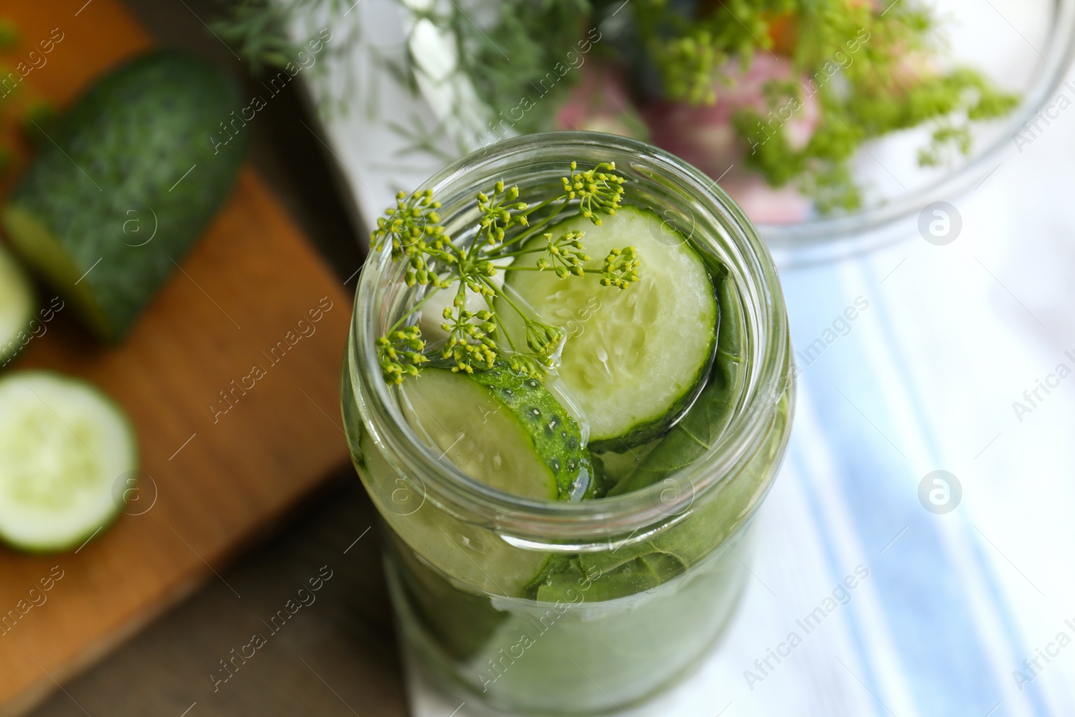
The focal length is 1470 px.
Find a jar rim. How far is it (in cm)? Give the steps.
Pixel: (603, 509)
Edges: (377, 447), (774, 276)
Size in pixels = sqrt((774 - 377)**2 + (447 - 276)**2) = 432 px
True size ~ 7.8 cm
Depth = focal length * true size / size in pixels = 1470 * 7.8 / 432 = 26.5 cm
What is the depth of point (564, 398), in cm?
27.0
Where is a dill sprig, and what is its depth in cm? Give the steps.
Pixel: (481, 270)
Edges: (377, 341), (623, 195)
Size in pixels = sqrt((623 - 377)**2 + (341 - 195)**2) = 286 px
True size ~ 5.2 cm
Depth = focal length * true size / size in pixels = 1470 * 5.2 / 286 = 26.7 cm
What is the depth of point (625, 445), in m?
0.272
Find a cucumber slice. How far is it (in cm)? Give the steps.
Pixel: (623, 327)
Edges: (602, 217), (645, 441)
Size in pixels = sqrt((645 - 602)**2 + (441 - 217)**2) = 228 px
True size ~ 4.2 cm
Depth = focal length * true size / size in pixels = 1470 * 4.2 / 228 = 27.1 cm
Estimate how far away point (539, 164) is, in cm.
28.7
